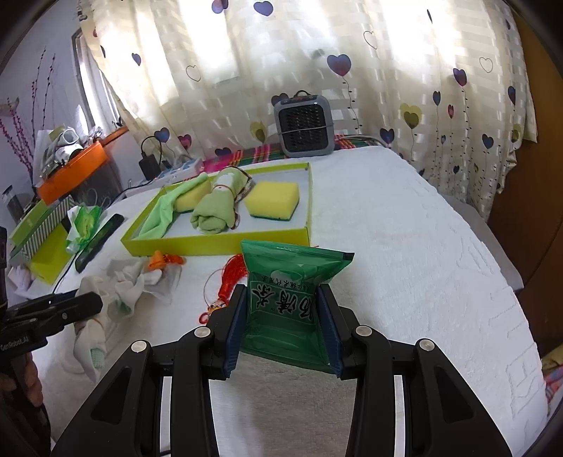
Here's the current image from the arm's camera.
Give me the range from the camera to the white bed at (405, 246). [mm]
202 mm
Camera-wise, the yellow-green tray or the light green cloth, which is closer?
the yellow-green tray
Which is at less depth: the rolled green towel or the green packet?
the green packet
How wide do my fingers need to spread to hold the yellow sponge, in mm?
69 mm
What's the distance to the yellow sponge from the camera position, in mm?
255 mm
